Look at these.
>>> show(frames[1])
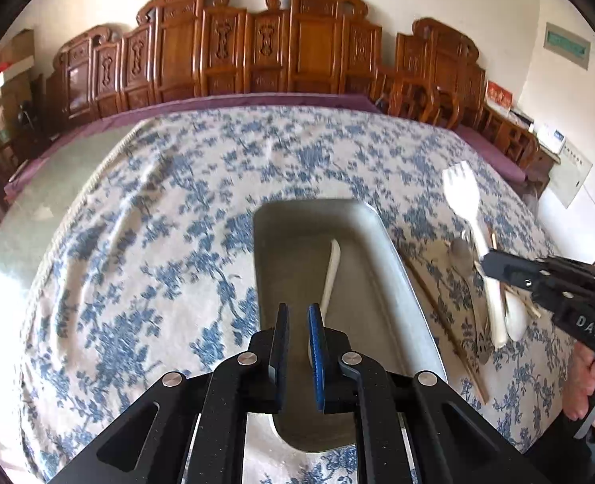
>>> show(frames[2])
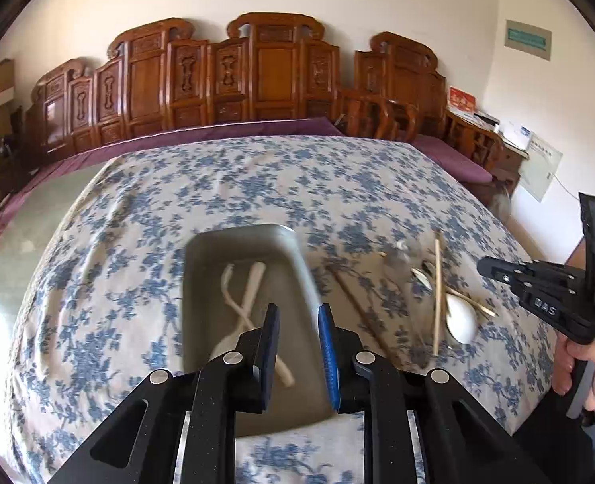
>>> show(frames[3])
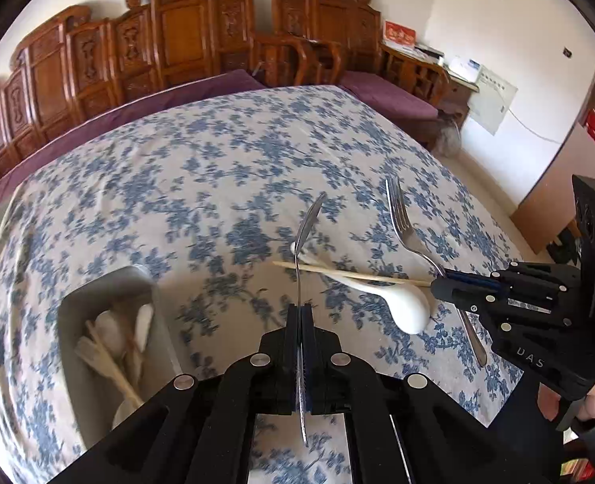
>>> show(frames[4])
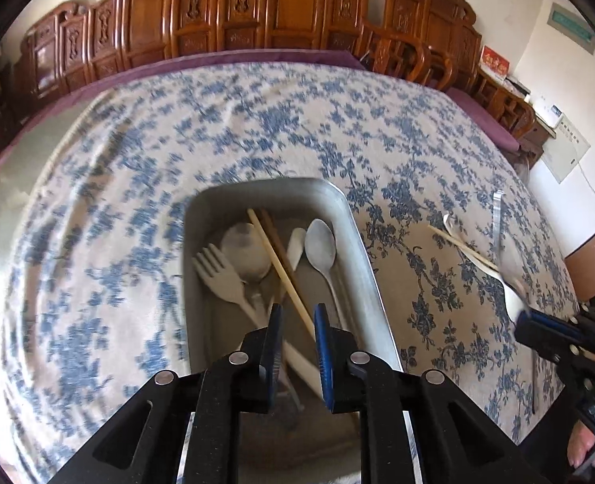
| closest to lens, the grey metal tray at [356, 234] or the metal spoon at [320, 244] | the grey metal tray |
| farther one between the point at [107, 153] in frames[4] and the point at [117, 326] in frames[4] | the point at [107, 153] in frames[4] |
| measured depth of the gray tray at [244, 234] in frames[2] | 27.4 centimetres |
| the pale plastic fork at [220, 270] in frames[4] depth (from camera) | 18.2 centimetres |
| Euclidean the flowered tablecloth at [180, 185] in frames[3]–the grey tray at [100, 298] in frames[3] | 19.5 centimetres |
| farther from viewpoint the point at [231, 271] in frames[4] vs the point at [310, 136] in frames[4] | the point at [310, 136] in frames[4] |
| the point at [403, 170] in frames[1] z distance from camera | 40.7 centimetres |
